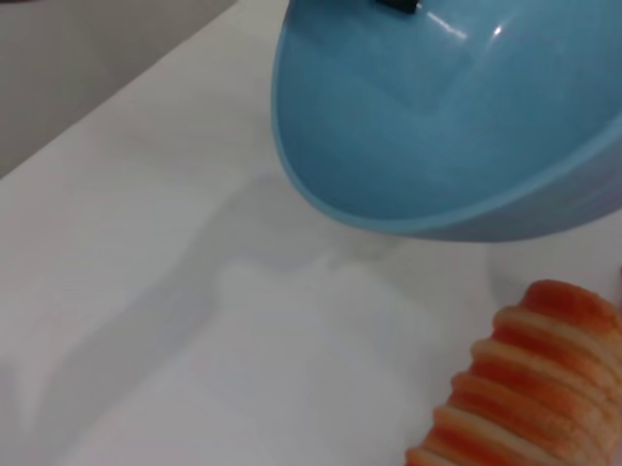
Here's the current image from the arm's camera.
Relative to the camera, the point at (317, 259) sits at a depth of 35 centimeters.
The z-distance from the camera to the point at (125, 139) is 54 centimeters.
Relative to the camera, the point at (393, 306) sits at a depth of 31 centimeters.
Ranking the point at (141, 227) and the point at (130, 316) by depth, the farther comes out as the point at (141, 227).
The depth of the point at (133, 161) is 51 centimeters.
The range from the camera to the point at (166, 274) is 39 centimeters.
